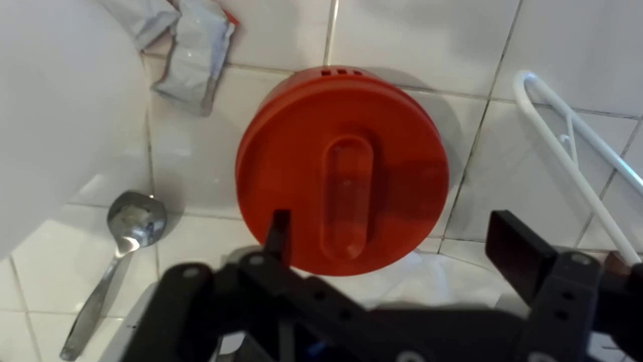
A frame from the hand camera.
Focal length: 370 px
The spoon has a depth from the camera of 24.5 centimeters.
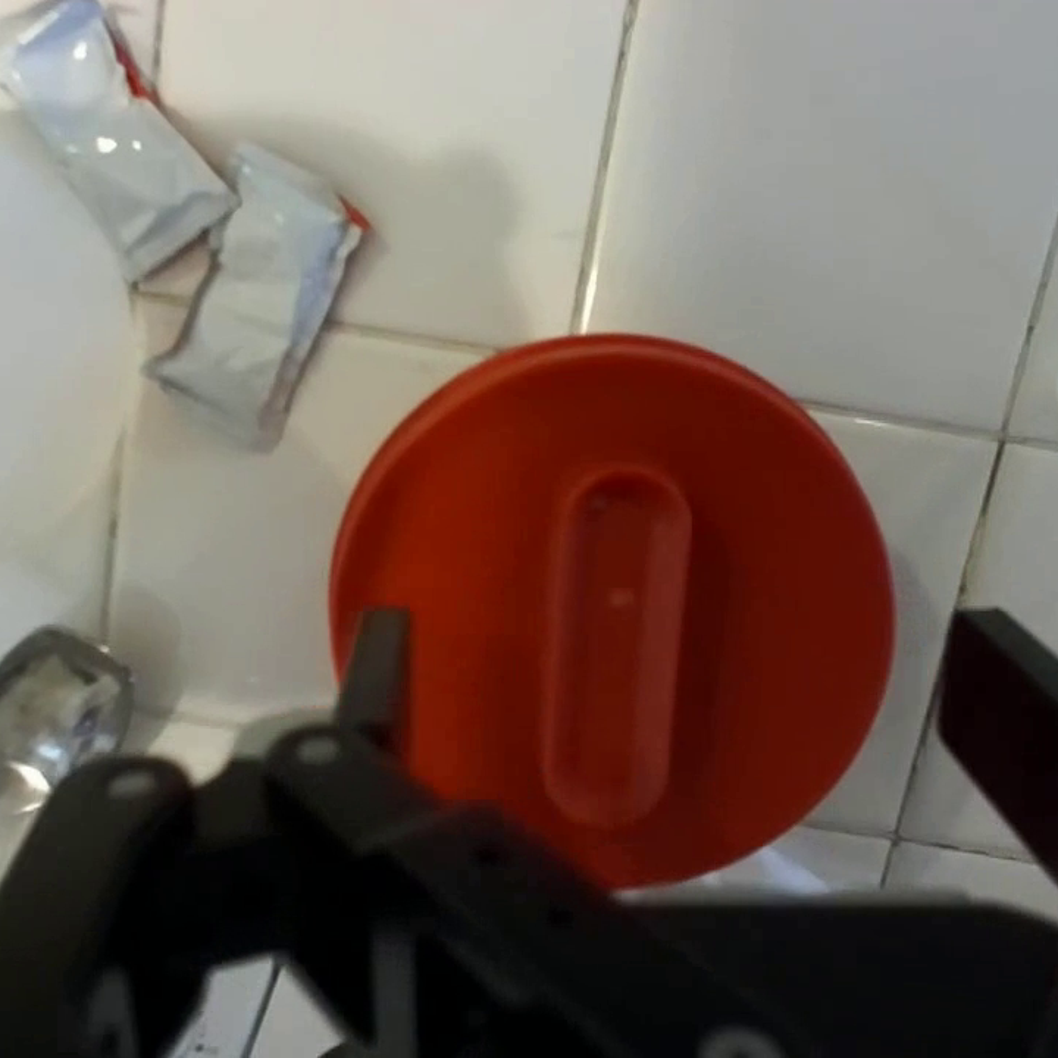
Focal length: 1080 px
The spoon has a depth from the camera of 27.2 centimeters.
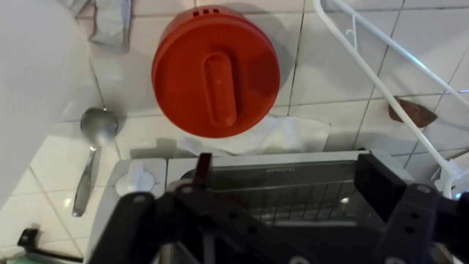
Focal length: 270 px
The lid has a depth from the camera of 22.9 centimeters.
